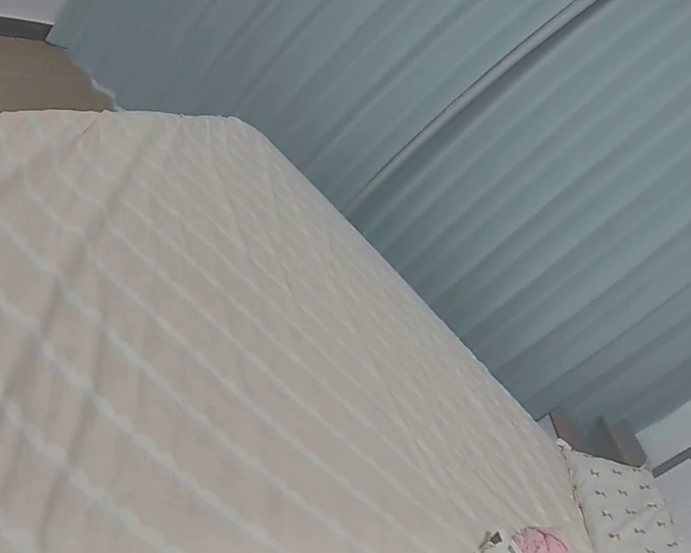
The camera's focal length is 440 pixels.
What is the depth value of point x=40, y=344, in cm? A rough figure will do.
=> 39
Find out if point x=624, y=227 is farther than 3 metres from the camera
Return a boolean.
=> false
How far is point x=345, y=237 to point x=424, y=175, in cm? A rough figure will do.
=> 53
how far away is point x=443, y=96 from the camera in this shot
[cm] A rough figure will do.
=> 160
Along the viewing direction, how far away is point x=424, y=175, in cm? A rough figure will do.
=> 168
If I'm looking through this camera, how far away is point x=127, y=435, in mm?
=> 386
